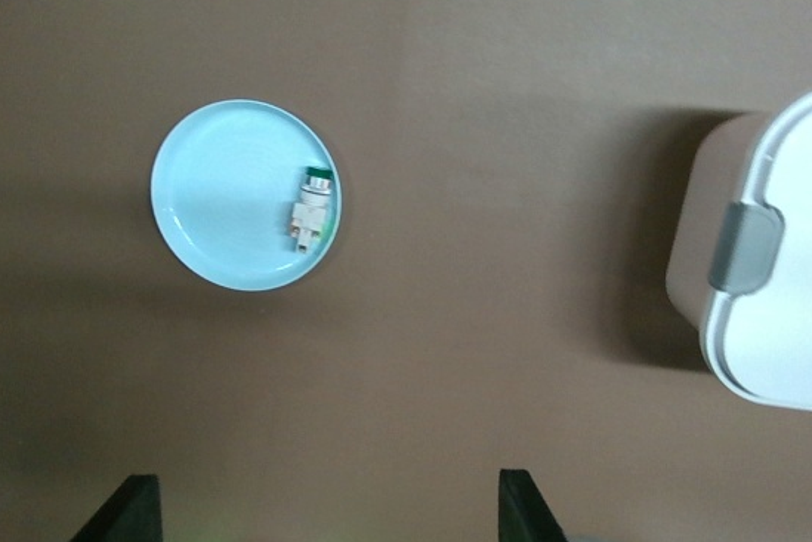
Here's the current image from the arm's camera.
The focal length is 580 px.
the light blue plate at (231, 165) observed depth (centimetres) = 55.9
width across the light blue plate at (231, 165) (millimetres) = 187
